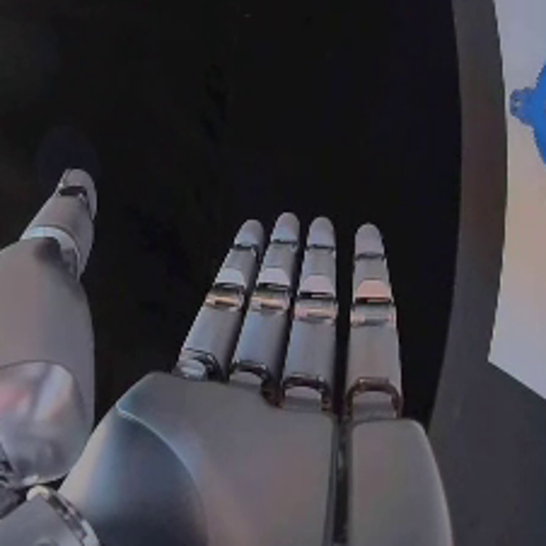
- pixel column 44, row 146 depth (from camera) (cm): 60.0
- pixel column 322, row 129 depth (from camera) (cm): 53.3
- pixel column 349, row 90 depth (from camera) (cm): 52.2
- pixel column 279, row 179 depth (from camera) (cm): 54.9
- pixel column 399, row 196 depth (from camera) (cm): 52.8
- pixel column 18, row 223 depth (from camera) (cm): 62.7
